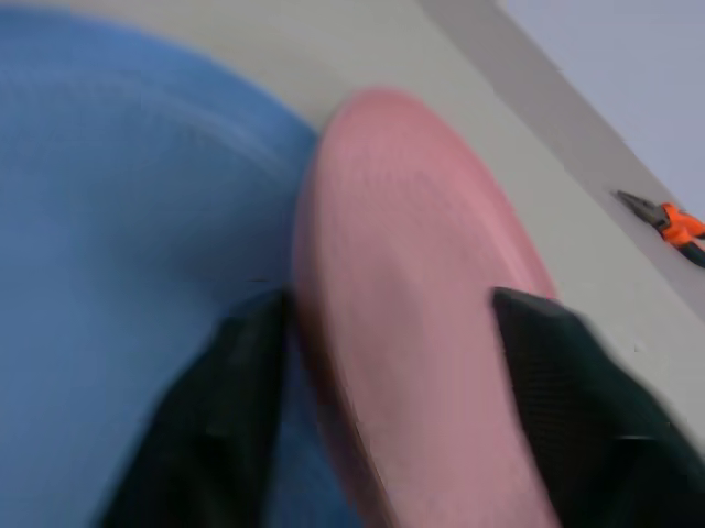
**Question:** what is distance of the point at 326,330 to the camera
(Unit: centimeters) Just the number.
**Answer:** 9.8

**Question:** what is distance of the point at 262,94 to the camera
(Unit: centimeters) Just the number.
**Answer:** 16.4

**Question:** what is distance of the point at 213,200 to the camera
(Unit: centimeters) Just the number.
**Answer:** 14.0

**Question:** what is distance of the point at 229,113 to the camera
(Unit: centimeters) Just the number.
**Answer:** 15.4

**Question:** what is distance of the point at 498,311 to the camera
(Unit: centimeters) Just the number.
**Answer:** 10.5

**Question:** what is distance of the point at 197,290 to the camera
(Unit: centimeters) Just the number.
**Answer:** 12.1

